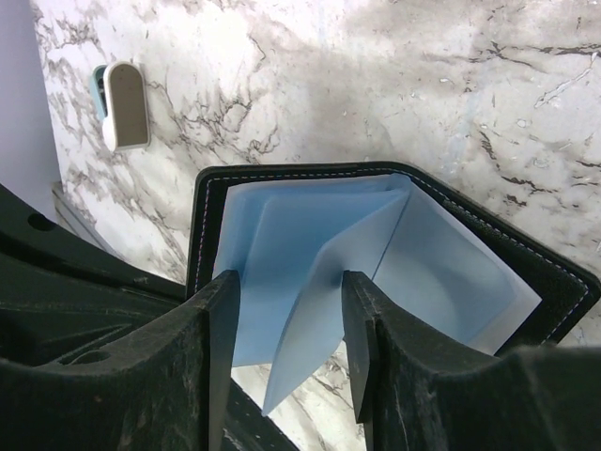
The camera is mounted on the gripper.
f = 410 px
* **the surface at 124,69 observed depth:** 0.294 meters
* **the surface at 494,251 depth from viewpoint:** 0.138 meters
* **the surface at 84,210 z-depth:** 0.511 meters
